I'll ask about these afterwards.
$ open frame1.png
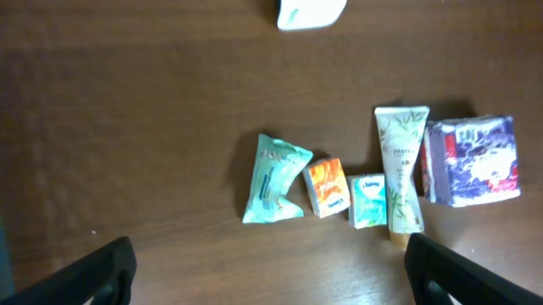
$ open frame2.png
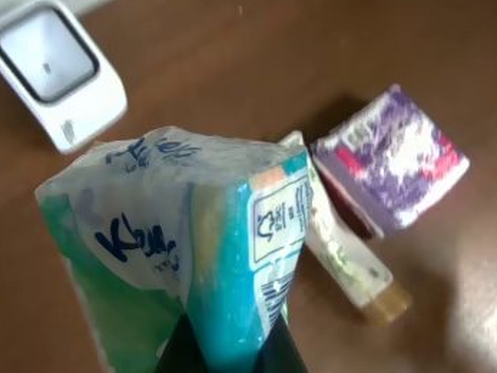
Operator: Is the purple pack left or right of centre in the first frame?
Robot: right
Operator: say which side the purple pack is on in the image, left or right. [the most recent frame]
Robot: right
